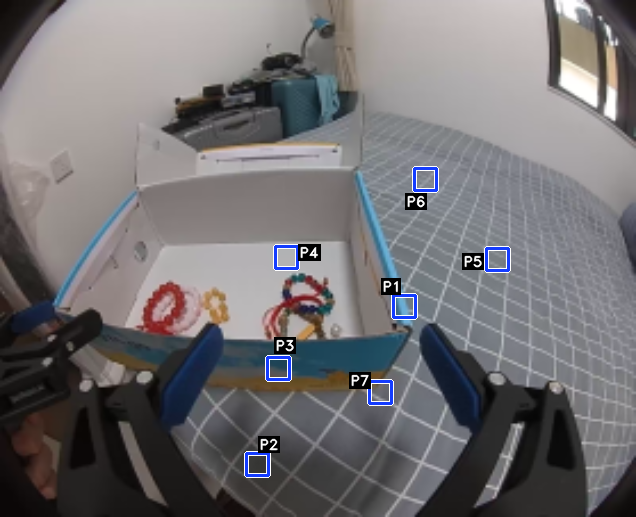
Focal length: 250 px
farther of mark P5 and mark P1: mark P5
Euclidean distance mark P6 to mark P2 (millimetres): 706
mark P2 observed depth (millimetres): 155
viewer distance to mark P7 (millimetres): 211
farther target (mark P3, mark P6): mark P6
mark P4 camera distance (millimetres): 350
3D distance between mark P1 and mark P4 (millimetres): 230
